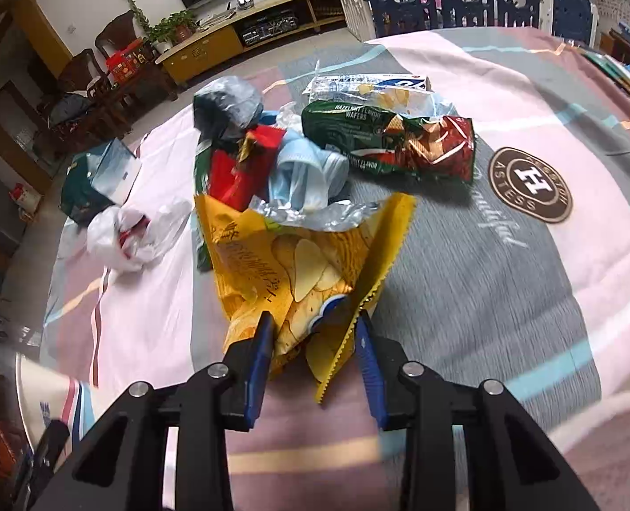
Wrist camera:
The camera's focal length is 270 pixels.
<question>What's the distance to the spot at (298, 474) from the camera position?
(1) 0.02 meters (2) 0.06 meters (3) 0.12 meters (4) 0.03 meters</question>
<answer>(3) 0.12 meters</answer>
<question>Need to know how much deeper the spot at (282, 21) is than the spot at (326, 360).
(1) 1.32 meters (2) 0.72 meters (3) 0.40 meters (4) 0.22 meters</question>
<answer>(1) 1.32 meters</answer>
<question>When you look at this photo, can you tell me which of the two, the spot at (364, 231) or the spot at (279, 181), is positioned farther away from the camera that took it?
(1) the spot at (364, 231) (2) the spot at (279, 181)</question>
<answer>(2) the spot at (279, 181)</answer>
<question>Give the depth of the spot at (480, 277) relative to the camera.
(1) 0.15 meters (2) 0.27 meters</question>
<answer>(1) 0.15 meters</answer>
<question>How far is the spot at (279, 181) to the spot at (298, 474)?
(1) 0.37 meters (2) 0.20 meters</question>
<answer>(2) 0.20 meters</answer>
